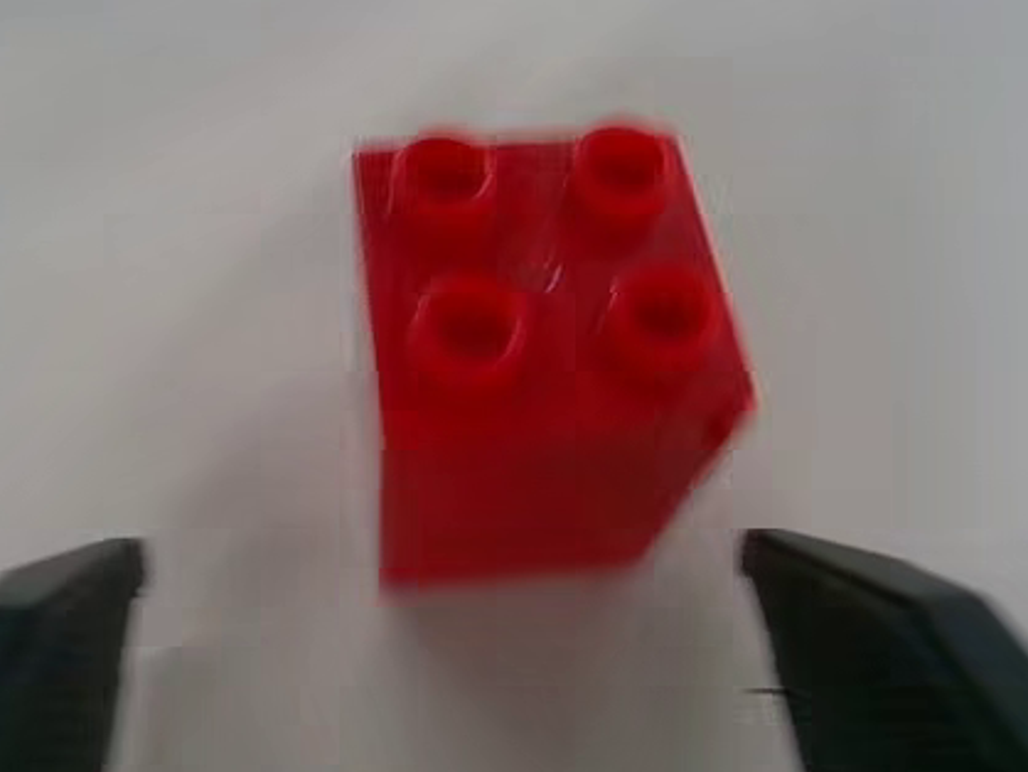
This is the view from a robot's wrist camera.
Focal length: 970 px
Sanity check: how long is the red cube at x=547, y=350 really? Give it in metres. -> About 0.048 m
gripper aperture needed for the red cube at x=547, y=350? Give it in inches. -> About 1.3 in
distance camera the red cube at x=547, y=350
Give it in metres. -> About 0.089 m
